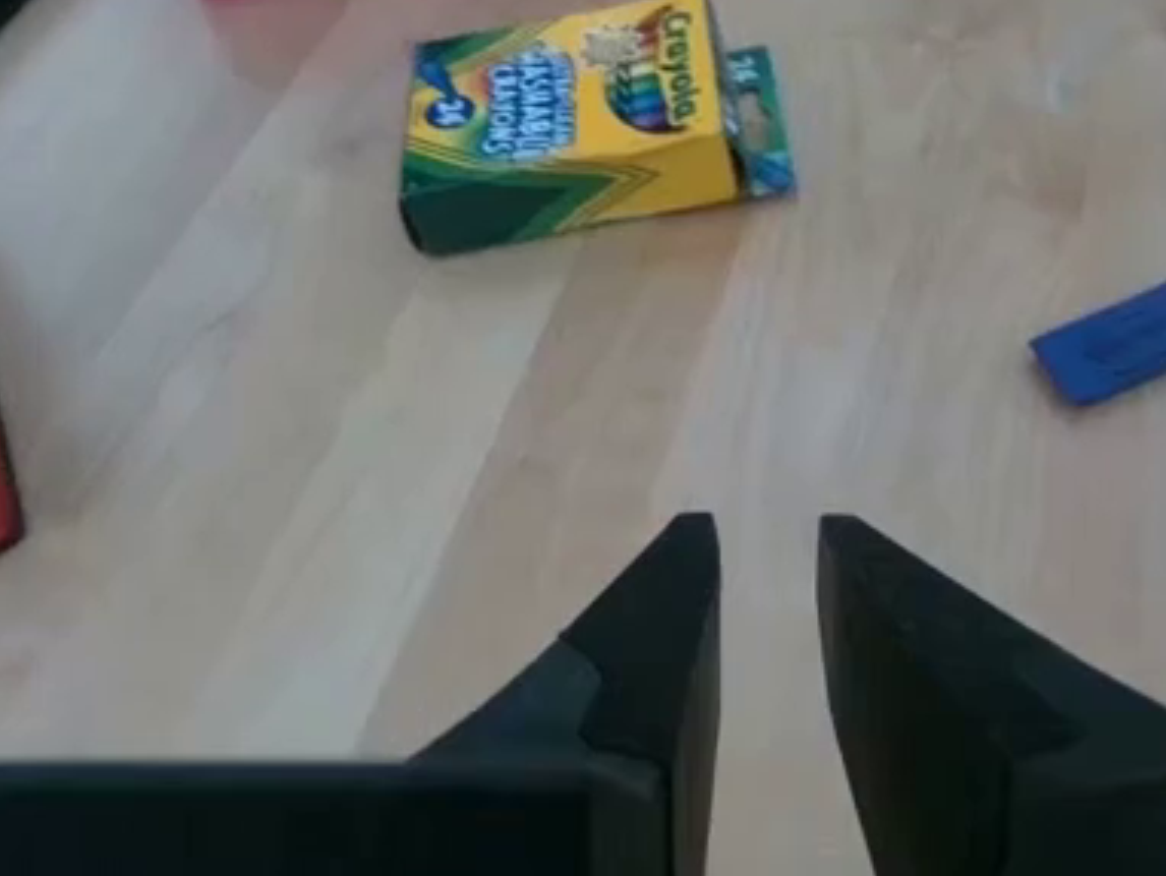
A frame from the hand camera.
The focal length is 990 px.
The green-yellow crayon box, length end to end in centimetres?
12.0
For the log: distance between the small blue eraser seen at x=1164, y=331 and the green-yellow crayon box seen at x=593, y=120 in centimetres?
16.6
For my depth test, please say which of the small blue eraser and the green-yellow crayon box is the farther object.
green-yellow crayon box
